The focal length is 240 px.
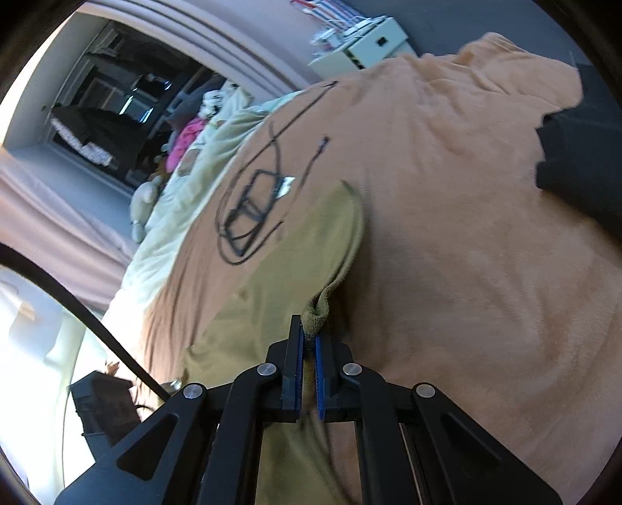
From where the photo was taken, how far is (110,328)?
0.995 meters

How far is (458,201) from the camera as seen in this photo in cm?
18.3

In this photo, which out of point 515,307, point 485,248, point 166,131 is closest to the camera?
point 515,307

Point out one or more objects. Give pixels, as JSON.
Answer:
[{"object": "dark garment", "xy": [575, 175]}]

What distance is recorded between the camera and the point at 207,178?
34.00 inches

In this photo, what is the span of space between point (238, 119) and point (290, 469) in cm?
102.5

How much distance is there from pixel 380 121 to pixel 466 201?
19.8cm

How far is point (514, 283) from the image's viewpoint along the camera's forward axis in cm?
12.3

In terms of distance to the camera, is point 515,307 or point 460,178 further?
point 460,178

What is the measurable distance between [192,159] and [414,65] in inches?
51.23

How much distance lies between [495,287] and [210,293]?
402 millimetres

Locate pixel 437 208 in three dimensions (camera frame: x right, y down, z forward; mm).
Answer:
(114, -51, 197)

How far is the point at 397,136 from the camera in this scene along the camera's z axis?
10.57 inches

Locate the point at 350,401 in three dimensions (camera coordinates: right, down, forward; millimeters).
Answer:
(12, 42, 68)

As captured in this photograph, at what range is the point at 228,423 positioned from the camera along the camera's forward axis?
0.167 feet

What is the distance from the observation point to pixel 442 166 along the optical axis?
0.210 m

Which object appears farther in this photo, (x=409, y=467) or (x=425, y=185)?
(x=425, y=185)

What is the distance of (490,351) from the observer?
4.71 inches
